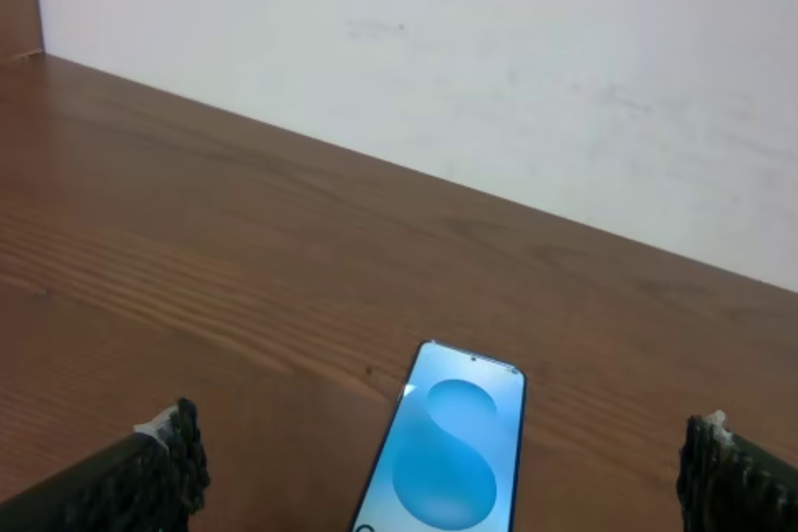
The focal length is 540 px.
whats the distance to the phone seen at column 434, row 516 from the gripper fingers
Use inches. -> 7.3 inches
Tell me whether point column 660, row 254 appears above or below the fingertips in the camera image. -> above
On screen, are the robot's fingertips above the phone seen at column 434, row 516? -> yes
